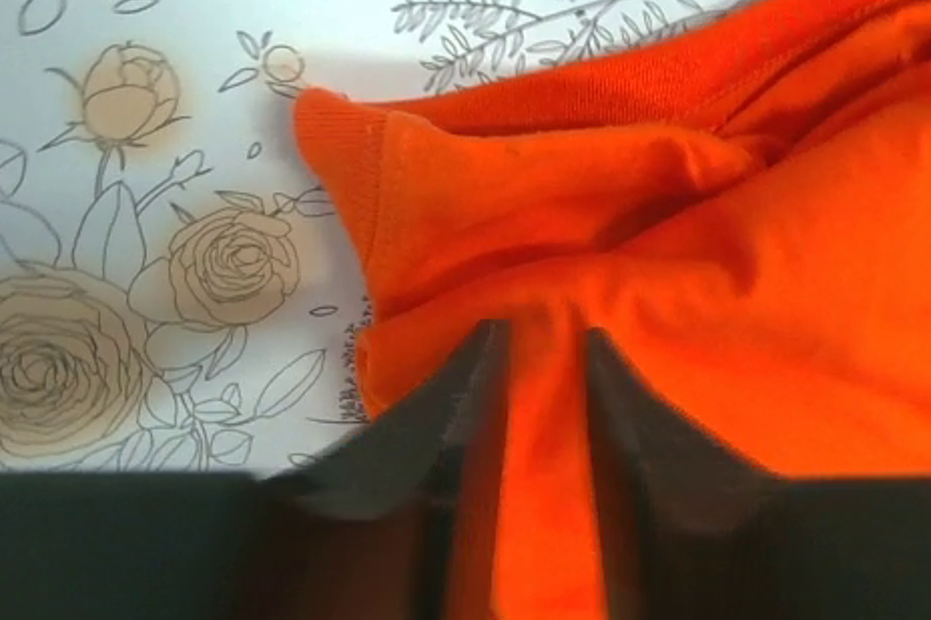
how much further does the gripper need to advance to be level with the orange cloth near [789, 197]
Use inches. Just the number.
1.6
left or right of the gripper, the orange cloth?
right
